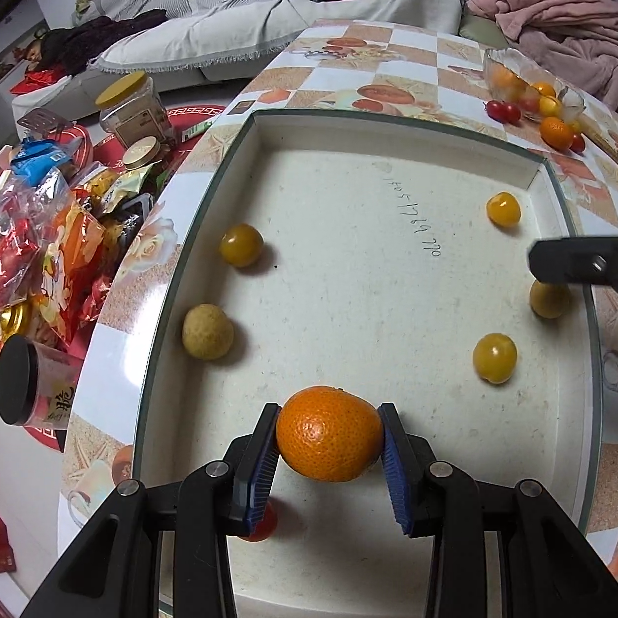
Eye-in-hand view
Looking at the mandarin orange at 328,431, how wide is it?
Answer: 3.6 centimetres
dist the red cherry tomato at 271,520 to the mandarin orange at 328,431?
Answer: 6.0 centimetres
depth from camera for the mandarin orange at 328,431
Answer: 9.2 centimetres
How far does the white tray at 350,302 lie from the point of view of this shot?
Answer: 15.1 centimetres
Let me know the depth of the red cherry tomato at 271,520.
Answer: 11.2 centimetres
